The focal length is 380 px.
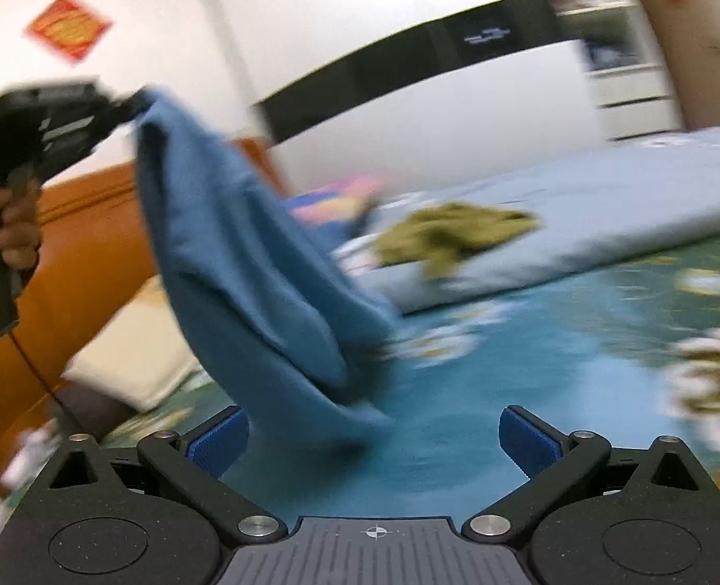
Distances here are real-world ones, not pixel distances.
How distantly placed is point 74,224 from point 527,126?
1852 millimetres

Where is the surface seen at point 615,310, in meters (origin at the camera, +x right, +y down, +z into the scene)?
(0.292, 0.016, 0.380)

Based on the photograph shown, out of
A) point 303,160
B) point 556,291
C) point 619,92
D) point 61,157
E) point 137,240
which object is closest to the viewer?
point 61,157

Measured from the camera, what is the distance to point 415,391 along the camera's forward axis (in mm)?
419

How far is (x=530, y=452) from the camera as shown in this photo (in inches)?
3.92

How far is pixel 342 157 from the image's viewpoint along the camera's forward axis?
1.986 m

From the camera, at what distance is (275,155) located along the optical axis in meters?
2.107

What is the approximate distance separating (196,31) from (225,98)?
0.493 m

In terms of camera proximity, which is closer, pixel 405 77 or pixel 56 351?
pixel 56 351

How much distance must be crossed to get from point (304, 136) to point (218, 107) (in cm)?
49.8

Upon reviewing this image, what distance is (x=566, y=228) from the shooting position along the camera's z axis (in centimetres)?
57.0

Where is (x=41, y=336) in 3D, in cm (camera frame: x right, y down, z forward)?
(-78.2, 8.9, 71.6)

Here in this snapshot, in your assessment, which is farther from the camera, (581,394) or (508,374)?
(508,374)

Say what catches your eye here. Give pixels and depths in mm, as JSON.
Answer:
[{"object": "olive-green garment", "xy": [454, 236], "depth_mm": 600}, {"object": "green flowered bedsheet", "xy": [563, 356], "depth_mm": 355}, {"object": "light blue quilt", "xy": [616, 199], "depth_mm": 598}]

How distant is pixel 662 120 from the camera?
138.5 cm

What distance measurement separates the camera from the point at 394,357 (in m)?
0.521

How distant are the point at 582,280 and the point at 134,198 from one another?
1.240m

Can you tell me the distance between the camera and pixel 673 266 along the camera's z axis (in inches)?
15.62
